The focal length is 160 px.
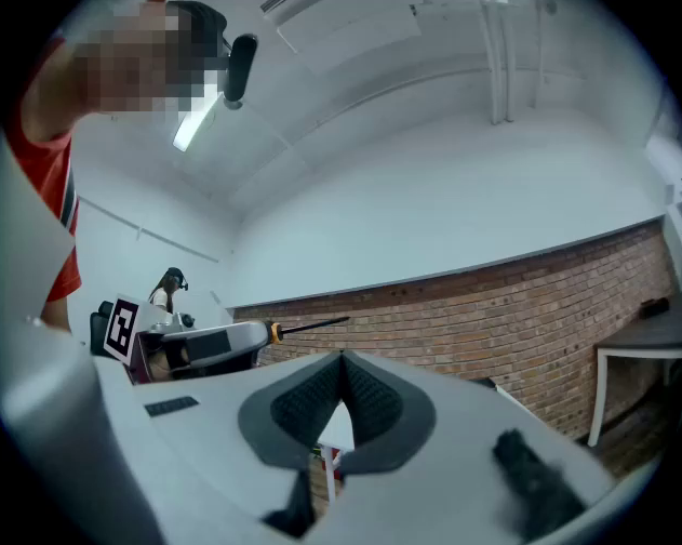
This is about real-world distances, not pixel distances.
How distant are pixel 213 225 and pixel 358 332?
2.83 m

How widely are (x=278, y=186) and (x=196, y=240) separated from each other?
5.082ft

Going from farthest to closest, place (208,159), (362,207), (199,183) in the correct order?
(199,183)
(208,159)
(362,207)

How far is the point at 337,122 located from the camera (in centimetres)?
145.5

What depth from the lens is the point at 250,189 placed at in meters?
2.27

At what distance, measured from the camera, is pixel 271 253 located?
1.86 meters

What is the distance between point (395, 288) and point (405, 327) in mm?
289

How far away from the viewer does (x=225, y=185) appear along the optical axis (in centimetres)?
214.6

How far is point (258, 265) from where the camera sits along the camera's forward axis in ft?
6.39

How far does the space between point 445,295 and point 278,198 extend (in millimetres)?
2437

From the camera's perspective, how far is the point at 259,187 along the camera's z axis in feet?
7.41

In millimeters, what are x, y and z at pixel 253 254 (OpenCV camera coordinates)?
(-1214, -247, 2102)

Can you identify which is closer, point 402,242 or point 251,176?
point 402,242

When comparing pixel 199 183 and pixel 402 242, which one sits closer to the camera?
pixel 402 242

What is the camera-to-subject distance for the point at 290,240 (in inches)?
69.01

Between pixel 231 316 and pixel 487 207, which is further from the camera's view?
pixel 231 316

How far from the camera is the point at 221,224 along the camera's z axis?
7.951 ft

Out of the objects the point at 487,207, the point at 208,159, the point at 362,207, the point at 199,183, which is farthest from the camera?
the point at 199,183

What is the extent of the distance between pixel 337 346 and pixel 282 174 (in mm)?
2317

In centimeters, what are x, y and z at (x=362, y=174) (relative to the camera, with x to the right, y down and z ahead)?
(21.9, -99.2, 150.4)

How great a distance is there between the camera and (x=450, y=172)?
1.04m

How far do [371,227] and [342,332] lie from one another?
872mm

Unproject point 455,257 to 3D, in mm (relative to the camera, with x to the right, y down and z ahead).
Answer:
(704, -89, 885)
